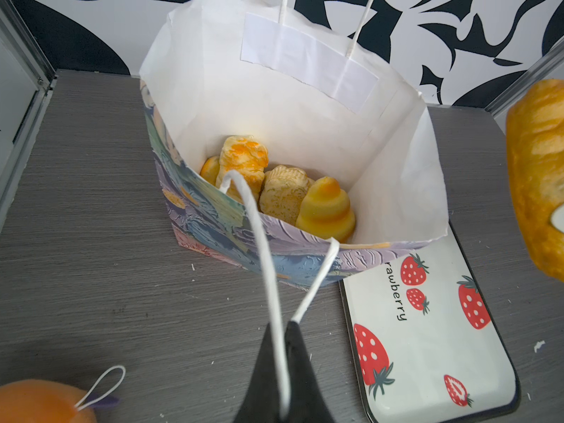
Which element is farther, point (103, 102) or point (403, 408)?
point (103, 102)

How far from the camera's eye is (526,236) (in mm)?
173

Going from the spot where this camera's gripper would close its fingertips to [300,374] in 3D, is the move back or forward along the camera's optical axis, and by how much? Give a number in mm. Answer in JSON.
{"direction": "back", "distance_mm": 28}

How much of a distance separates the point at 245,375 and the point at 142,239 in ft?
0.751

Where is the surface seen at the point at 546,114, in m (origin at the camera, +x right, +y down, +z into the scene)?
(0.178, -0.061, 0.159)

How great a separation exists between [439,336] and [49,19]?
2.705 ft

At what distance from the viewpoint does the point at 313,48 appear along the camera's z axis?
0.213 m

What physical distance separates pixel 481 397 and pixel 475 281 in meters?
0.174

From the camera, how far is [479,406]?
357mm

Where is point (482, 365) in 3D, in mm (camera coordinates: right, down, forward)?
(314, 226, 382)

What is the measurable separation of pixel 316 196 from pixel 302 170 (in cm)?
7.1

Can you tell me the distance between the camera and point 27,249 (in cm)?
31.3

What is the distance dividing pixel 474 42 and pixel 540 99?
572 mm

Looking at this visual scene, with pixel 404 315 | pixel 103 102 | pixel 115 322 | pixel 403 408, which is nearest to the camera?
pixel 115 322

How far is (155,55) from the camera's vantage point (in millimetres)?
148

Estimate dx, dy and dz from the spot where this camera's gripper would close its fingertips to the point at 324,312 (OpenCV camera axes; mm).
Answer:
(66, 95, 269)

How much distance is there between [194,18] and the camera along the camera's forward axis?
0.187 m

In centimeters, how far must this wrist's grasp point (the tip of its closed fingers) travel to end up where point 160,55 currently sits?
17.6

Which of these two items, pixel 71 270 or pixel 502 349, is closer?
pixel 71 270

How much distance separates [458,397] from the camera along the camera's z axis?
35.5cm

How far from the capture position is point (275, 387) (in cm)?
6.7

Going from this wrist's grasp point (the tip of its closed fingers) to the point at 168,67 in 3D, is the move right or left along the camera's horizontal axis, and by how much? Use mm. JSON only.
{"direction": "left", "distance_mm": 82}

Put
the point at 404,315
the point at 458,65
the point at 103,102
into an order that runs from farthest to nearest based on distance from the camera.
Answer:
the point at 458,65
the point at 103,102
the point at 404,315

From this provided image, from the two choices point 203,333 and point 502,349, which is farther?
point 502,349

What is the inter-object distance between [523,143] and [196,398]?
0.393m

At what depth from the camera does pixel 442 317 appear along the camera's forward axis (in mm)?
402

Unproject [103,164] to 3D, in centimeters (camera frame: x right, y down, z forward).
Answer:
(-29.6, -7.4, 38.7)
